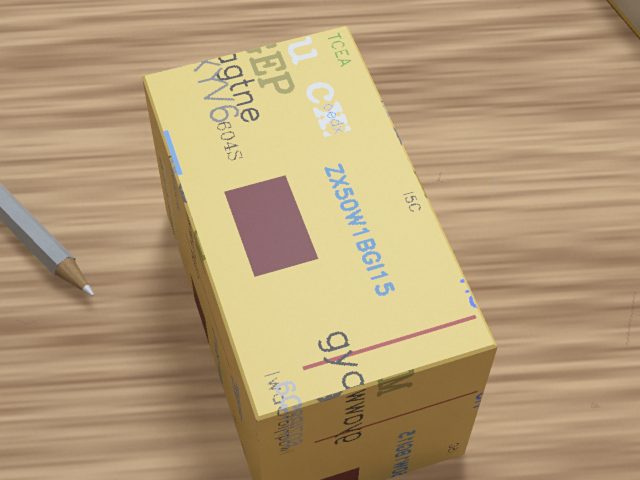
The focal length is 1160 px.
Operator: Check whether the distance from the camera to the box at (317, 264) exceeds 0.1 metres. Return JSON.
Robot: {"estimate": true}
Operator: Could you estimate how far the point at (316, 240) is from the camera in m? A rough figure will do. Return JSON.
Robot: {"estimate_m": 0.31}
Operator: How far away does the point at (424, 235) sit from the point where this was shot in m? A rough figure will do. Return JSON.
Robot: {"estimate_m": 0.32}
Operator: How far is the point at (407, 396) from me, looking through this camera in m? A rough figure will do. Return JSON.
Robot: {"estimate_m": 0.31}
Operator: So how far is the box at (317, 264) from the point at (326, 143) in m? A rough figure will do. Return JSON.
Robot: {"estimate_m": 0.04}
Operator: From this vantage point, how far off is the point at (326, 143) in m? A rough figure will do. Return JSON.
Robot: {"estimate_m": 0.33}
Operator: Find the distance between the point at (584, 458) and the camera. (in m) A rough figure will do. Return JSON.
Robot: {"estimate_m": 0.36}
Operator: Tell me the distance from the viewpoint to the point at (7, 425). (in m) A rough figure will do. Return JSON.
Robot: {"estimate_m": 0.36}
